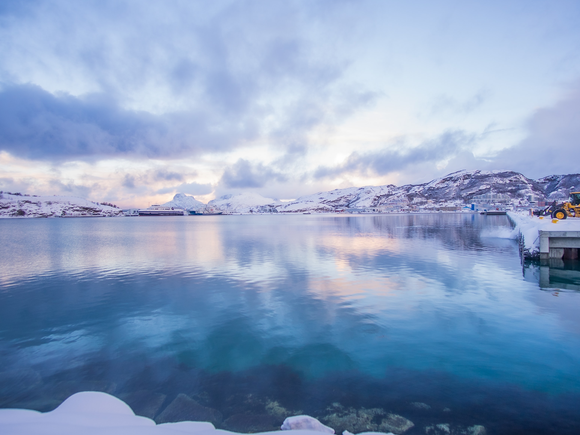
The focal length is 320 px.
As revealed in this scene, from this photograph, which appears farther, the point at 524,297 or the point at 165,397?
the point at 524,297

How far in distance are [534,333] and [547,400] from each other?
521 centimetres

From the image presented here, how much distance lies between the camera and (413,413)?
23.3ft

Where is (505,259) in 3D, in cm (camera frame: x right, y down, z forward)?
(1968, 382, 2738)

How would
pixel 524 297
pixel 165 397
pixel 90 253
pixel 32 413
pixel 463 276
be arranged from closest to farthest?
1. pixel 32 413
2. pixel 165 397
3. pixel 524 297
4. pixel 463 276
5. pixel 90 253

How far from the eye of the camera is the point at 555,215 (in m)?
34.0

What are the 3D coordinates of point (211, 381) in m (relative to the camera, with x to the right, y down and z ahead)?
(-2.14, 4.59, 9.15)

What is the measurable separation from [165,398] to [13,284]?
70.0 feet

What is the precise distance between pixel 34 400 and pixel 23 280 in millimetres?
19822

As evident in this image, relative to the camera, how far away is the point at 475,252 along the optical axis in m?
31.7

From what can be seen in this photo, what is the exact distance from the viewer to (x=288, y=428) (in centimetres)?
632

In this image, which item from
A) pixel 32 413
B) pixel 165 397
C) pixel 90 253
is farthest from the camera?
pixel 90 253

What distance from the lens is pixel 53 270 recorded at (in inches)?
1099

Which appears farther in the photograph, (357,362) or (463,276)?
(463,276)

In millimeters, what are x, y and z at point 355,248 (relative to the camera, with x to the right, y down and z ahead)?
(8202, 3815, 38070)

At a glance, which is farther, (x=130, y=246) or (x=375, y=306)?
(x=130, y=246)

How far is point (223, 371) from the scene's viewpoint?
9.75 m

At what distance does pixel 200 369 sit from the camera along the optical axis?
992 centimetres

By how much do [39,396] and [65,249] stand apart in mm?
41575

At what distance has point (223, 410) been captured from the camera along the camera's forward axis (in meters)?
7.66

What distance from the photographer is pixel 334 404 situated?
300 inches

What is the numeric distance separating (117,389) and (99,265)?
24.7 metres

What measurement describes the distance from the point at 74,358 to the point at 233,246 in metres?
31.9
